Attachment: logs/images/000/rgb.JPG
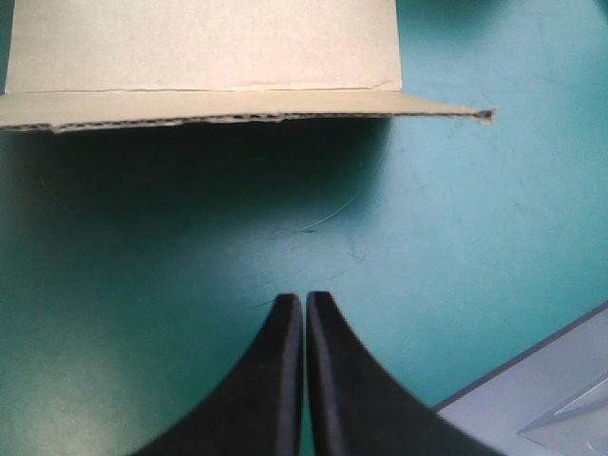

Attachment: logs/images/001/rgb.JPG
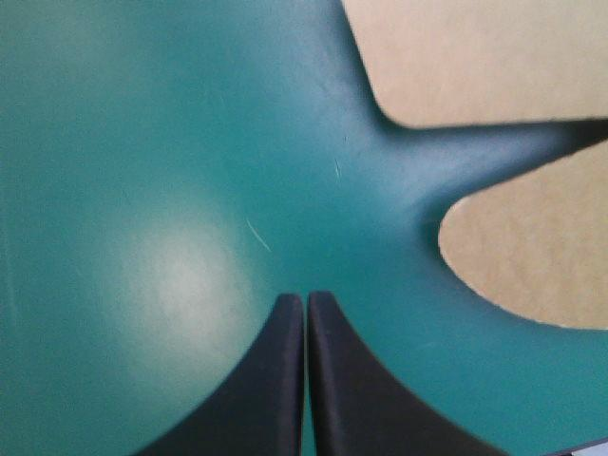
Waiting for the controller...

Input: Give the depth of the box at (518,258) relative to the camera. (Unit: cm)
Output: About 21.3cm.
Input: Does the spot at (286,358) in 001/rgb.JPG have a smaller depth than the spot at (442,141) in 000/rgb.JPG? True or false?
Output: True.
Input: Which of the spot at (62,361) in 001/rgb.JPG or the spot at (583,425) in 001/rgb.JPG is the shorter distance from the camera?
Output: The spot at (583,425) in 001/rgb.JPG.
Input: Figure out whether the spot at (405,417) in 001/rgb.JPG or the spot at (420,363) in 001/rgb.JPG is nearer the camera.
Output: The spot at (405,417) in 001/rgb.JPG.
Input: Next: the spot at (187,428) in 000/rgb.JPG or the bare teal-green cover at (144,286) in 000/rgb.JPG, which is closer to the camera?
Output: The spot at (187,428) in 000/rgb.JPG.
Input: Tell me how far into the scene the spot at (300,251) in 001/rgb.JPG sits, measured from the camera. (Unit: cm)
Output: About 24.1cm.
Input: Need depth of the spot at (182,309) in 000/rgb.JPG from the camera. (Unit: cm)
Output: About 19.0cm.
